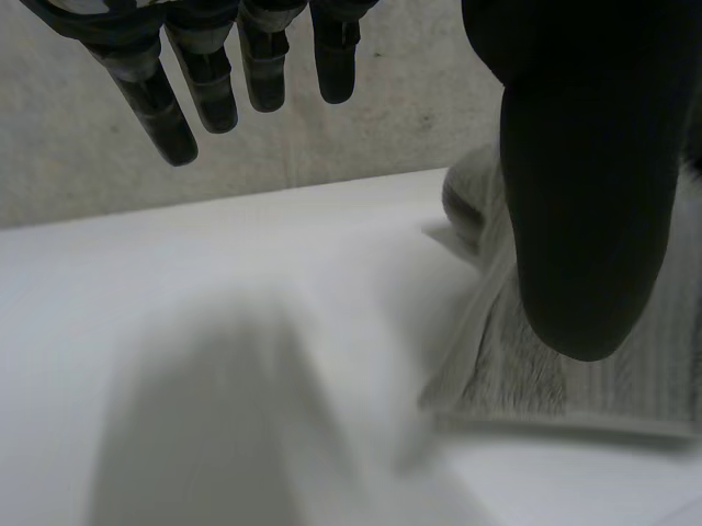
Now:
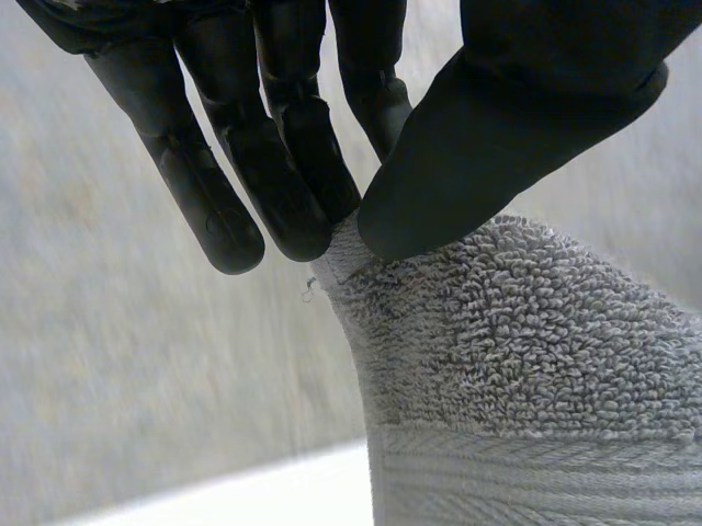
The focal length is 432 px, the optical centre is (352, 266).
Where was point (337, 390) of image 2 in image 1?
[337, 117]
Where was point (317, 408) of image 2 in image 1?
[314, 134]
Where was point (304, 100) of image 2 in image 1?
moved
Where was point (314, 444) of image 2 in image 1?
[310, 174]
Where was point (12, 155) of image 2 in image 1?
out of view
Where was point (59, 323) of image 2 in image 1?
out of view
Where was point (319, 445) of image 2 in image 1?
[316, 176]
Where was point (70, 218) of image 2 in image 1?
out of view
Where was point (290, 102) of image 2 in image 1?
moved
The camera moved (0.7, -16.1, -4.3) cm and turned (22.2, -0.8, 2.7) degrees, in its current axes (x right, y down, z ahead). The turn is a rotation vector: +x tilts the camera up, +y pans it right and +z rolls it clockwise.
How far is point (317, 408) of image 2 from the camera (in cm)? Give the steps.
Match in image 1: (314, 134)
Lens distortion: small
Without the rotation = (314, 134) rotated by (-22.2, 0.8, -2.7) degrees = (319, 307)
Disparity in y = 307 - 408 = -101 px
Pixels from centre = 307 - 266 = 41 px
Depth = (focal length * move down - pixels from centre * move ahead) / disparity = (432 * (-16.1) - 41 * (-4.3)) / (-101) = (-6955.2 - (-176.3)) / (-101) = -6778.9 / (-101) = 67.1 cm
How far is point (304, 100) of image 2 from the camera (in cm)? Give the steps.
Match in image 1: it moved, so can't triangulate
Estimated depth ~ 14.3 cm
